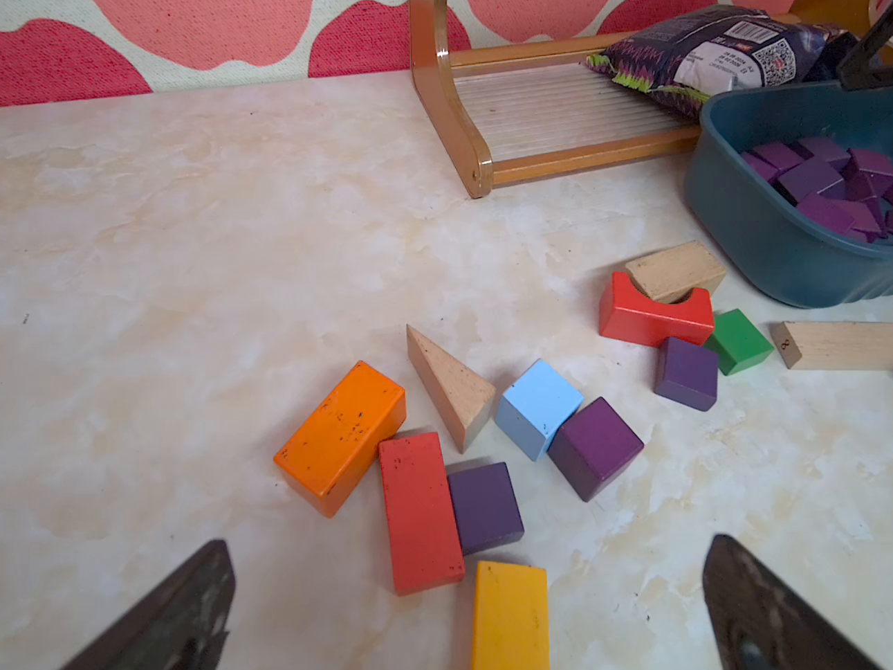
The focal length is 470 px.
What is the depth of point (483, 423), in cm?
24.2
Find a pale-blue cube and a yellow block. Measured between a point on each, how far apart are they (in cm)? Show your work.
Pale-blue cube: pixel (542, 400), depth ≈ 22.7 cm
Yellow block: pixel (510, 645), depth ≈ 17.8 cm
Gap across the image ≈ 8.0 cm
Depth gap = 22.7 - 17.8 = 4.9 cm
Distance = √(gap across the image² + depth gap²) = √(8.0² + 4.9²) = 9.4 cm
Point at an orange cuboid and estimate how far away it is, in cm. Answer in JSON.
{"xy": [326, 457], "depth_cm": 20.5}
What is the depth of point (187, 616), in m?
0.080
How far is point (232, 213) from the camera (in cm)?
33.8
